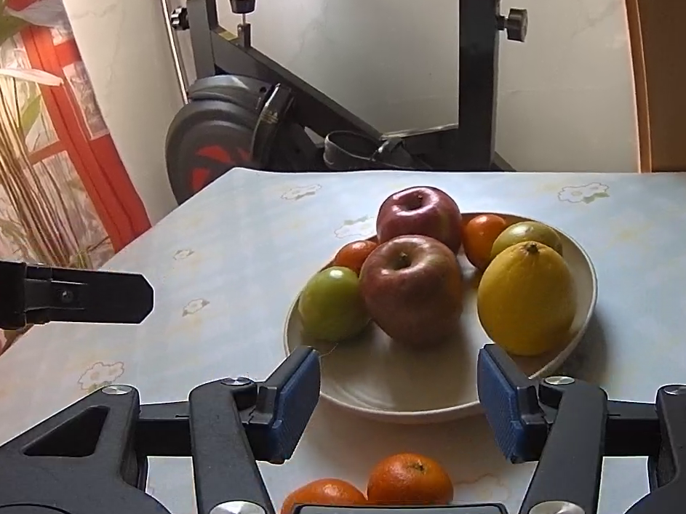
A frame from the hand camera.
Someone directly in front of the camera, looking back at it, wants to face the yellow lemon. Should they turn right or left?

Left.

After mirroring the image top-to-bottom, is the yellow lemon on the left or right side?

Right.

